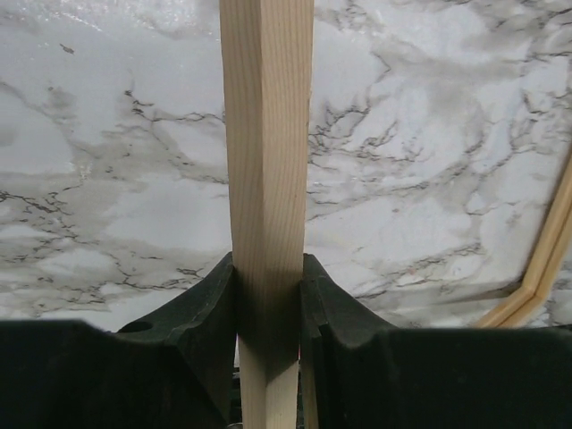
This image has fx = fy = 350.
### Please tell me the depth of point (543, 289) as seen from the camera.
0.343m

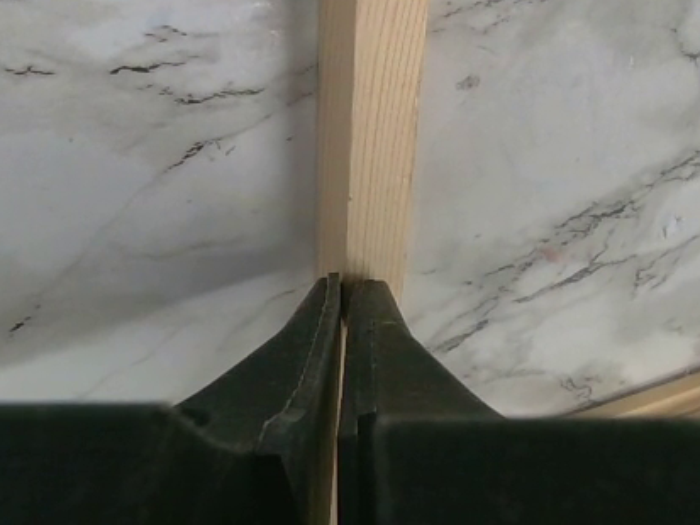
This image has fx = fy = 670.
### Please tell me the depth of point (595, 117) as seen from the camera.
0.178m

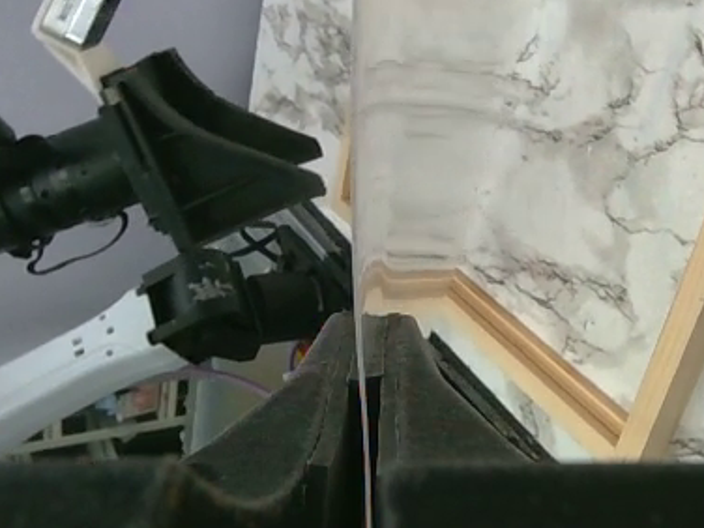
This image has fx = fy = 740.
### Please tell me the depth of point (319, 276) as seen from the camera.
0.668m

